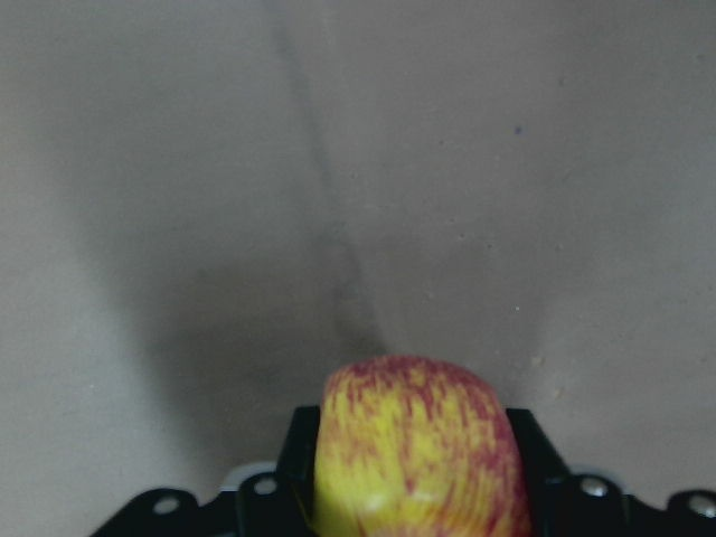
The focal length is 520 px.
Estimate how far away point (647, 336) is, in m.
0.17
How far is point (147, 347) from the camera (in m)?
0.17
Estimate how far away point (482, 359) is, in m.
0.17
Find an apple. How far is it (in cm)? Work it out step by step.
Position in the image: (418, 455)
Edge pixels: (317, 446), (516, 446)
Size in pixels = 516 − 317 = 199 px
Actual size ≈ 4.7 cm
Distance = focal length × actual size ÷ size in pixels = 520 × 4.7 ÷ 199 = 12.3 cm
